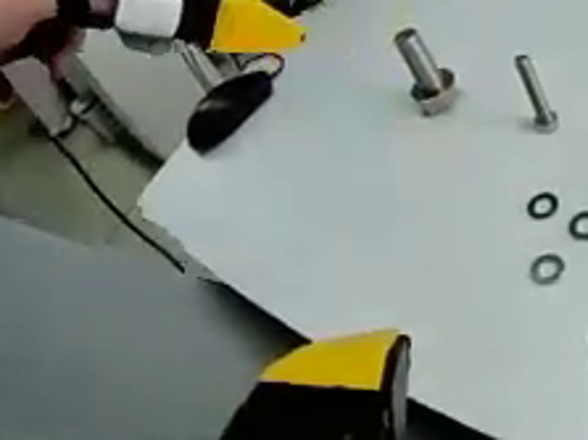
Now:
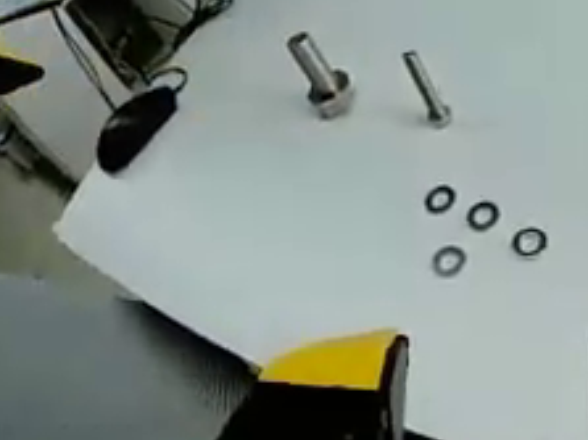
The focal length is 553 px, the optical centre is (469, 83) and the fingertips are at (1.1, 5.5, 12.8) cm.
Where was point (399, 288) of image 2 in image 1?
[492, 292]
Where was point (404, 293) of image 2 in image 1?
[497, 298]
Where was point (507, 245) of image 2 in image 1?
out of view
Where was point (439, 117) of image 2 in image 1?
[546, 122]
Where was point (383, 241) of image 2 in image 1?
[479, 244]
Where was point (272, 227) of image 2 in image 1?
[366, 221]
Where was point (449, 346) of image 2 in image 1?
[536, 353]
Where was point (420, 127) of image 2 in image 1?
[526, 132]
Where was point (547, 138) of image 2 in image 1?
out of view
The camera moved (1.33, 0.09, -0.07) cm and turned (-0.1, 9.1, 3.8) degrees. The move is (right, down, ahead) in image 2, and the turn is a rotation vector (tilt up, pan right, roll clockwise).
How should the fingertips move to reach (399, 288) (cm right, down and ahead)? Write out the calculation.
Same point in image 1: (492, 292)
Lens distortion: too large to triangulate
Depth: about 29.0 cm
Right of the camera: about -3.9 cm
Down from the camera: about 11.4 cm
Offset = (right, down, depth) - fingertips = (-3.9, 11.4, 29.0) - (1.1, 5.5, 12.8) = (-5.0, 5.9, 16.2) cm
If I closed now, would that point be between the fingertips? no
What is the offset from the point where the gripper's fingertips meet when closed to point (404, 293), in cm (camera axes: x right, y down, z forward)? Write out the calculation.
Same point in image 1: (497, 298)
Lens distortion: too large to triangulate
Depth: about 28.7 cm
Right of the camera: about -3.6 cm
Down from the camera: about 11.6 cm
Offset = (right, down, depth) - fingertips = (-3.6, 11.6, 28.7) - (1.1, 5.5, 12.8) = (-4.7, 6.1, 15.9) cm
If I closed now, would that point be between the fingertips? no
